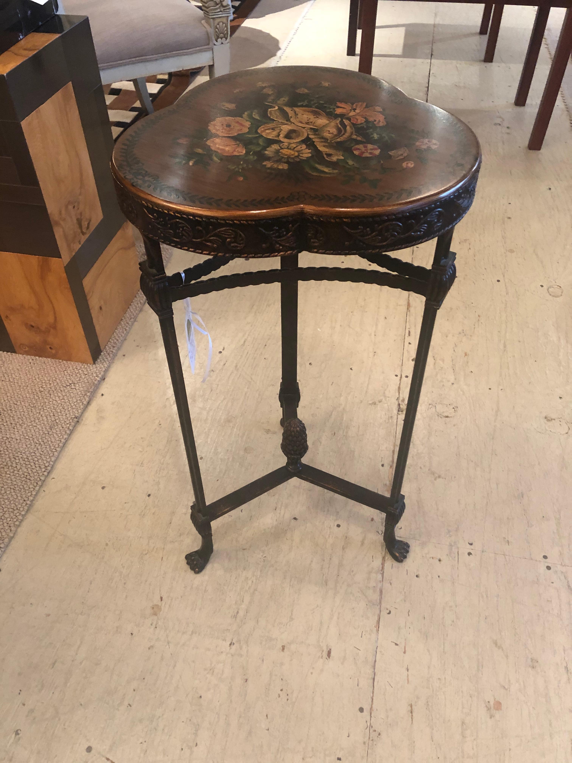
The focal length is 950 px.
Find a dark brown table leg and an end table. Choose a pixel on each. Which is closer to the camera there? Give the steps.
Dark brown table leg: pixel (179, 389), depth: about 141.4 cm
End table: pixel (291, 207), depth: about 116.7 cm
Comparison: 116.7 < 141.4
Answer: end table
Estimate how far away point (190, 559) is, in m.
1.631
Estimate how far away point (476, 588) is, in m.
1.607
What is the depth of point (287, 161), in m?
1.243
